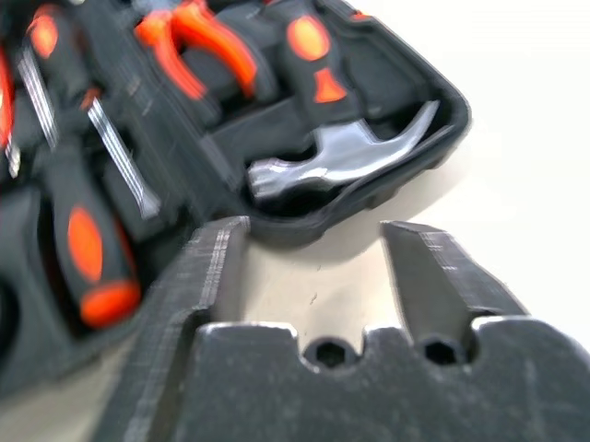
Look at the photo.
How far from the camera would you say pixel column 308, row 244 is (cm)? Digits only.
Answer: 15
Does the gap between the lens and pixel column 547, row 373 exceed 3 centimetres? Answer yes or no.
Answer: yes
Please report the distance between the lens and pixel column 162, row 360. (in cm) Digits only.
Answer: 6
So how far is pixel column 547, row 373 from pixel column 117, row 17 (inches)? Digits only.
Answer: 9
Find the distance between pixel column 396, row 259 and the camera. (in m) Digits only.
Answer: 0.10
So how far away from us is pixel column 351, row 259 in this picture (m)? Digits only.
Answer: 0.15
